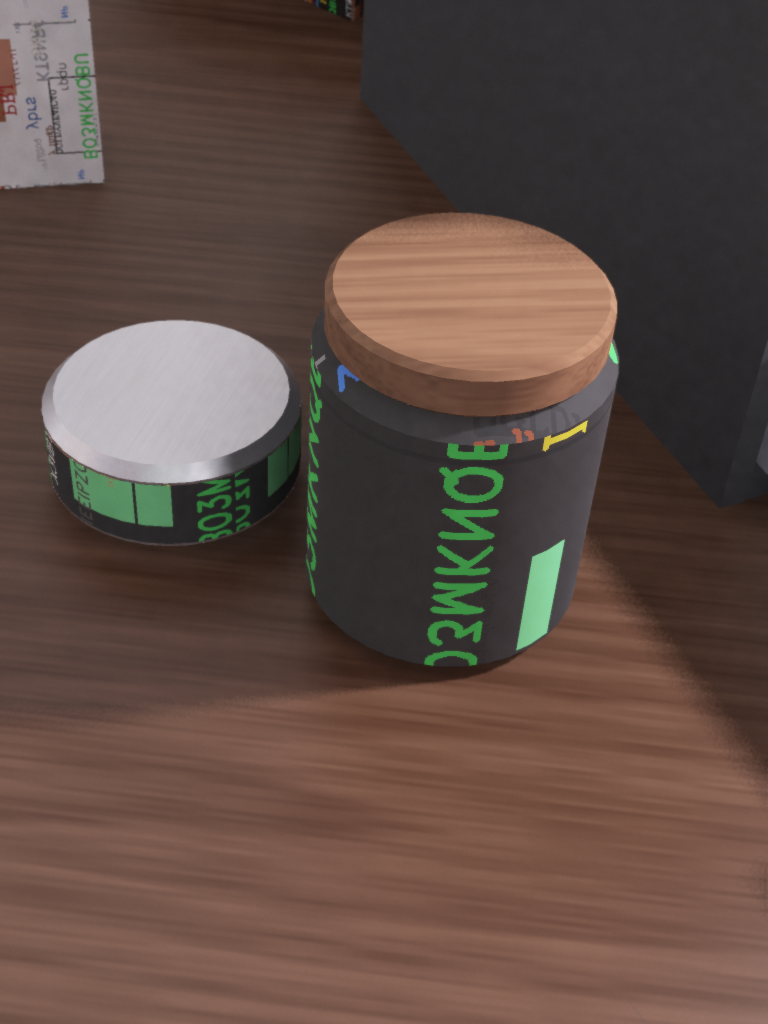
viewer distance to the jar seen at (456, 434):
366 millimeters
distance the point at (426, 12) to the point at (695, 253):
209 millimeters
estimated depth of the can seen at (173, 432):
452 millimeters
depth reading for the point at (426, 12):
610 millimeters
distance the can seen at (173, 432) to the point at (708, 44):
204 millimeters
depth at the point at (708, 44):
435 millimeters
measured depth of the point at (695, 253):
468 millimeters
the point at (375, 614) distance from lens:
418 millimeters
